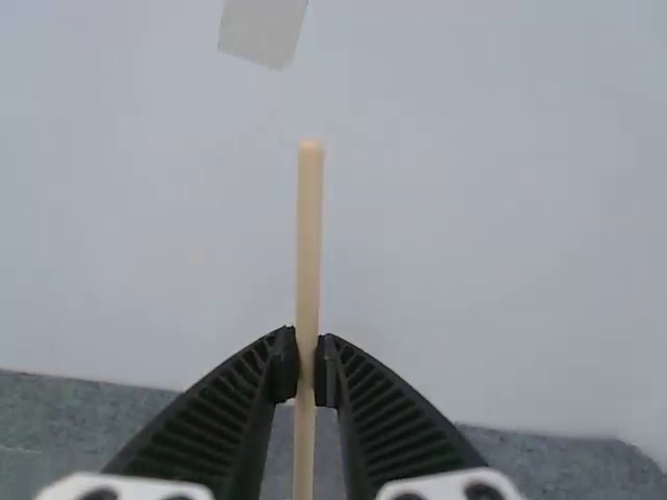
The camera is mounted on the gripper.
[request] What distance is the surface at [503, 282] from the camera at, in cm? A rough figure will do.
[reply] 47 cm
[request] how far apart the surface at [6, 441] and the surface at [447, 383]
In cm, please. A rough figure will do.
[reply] 42 cm
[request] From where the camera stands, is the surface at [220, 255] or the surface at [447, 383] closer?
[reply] the surface at [220, 255]
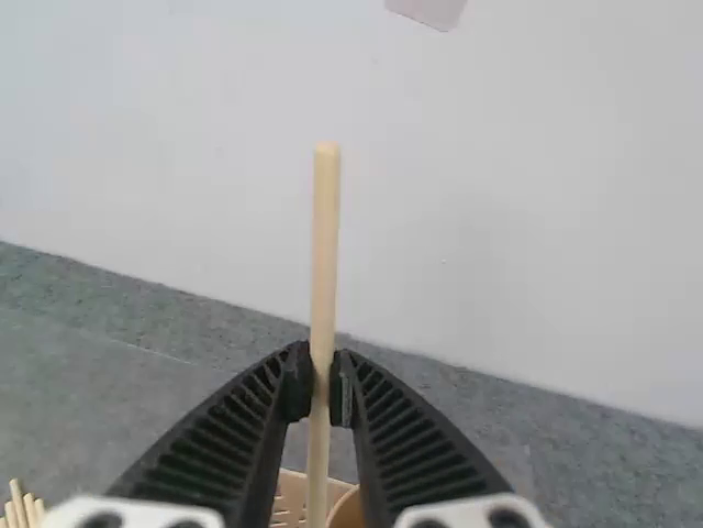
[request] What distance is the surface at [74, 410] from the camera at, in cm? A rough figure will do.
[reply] 44 cm
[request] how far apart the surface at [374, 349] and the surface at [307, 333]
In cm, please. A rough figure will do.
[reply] 8 cm
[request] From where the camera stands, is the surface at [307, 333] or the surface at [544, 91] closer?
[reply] the surface at [544, 91]
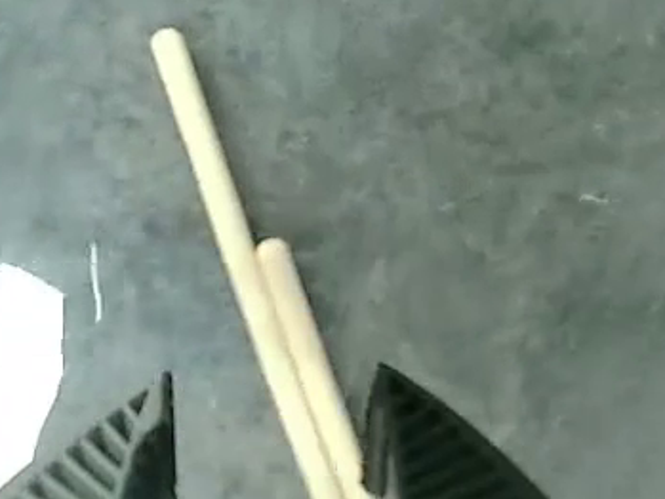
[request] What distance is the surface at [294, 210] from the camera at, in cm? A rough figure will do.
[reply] 16 cm
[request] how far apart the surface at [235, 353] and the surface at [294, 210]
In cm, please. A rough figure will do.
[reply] 3 cm
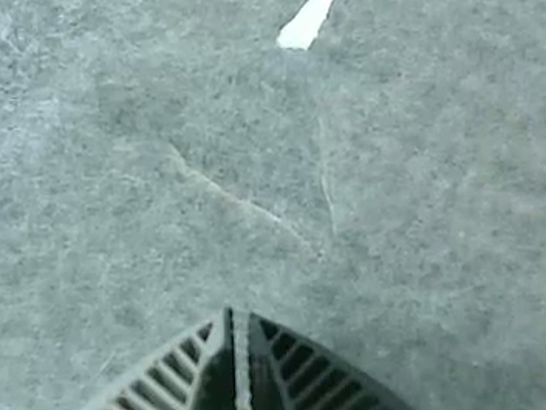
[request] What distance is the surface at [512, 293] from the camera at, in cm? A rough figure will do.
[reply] 15 cm
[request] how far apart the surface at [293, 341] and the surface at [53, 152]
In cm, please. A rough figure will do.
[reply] 8 cm
